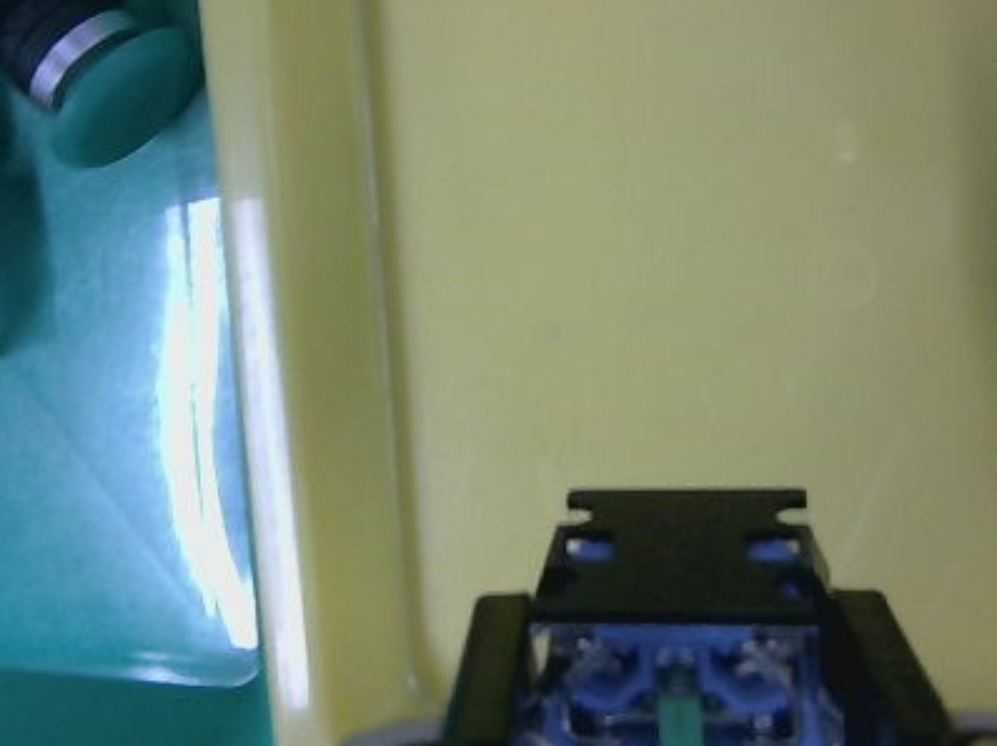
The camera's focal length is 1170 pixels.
Q1. Tell me how far into the scene the green tray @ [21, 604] sits, measured from the camera. (in centimetres) Leave out the unit.
A1. 31.0

Q2. What is the lateral distance, with direction, from the gripper tips to the green tray (centimetres)? Leave out the unit. Positive means right.
A2. -16.4

